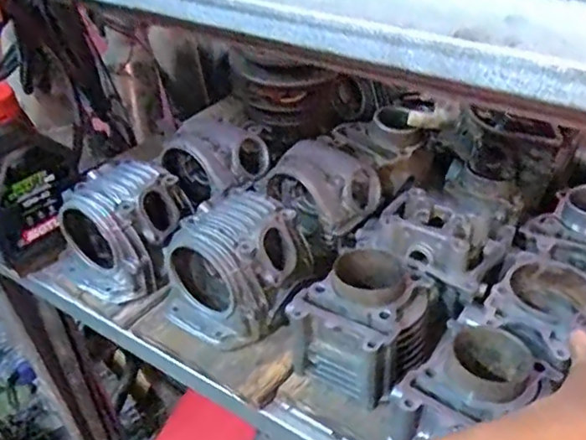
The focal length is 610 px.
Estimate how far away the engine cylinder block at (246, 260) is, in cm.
60.1
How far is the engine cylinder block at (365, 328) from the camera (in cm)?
55.3
